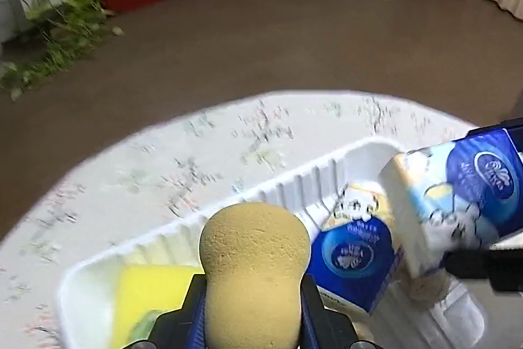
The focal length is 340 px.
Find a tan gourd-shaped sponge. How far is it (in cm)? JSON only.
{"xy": [254, 248], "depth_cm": 10.4}
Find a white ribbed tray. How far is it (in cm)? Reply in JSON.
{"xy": [478, 325], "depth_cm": 19.3}
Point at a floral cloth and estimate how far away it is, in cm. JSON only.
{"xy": [172, 168], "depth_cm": 27.5}
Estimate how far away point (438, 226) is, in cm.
12.3
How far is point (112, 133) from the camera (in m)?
0.969
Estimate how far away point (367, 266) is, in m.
0.184
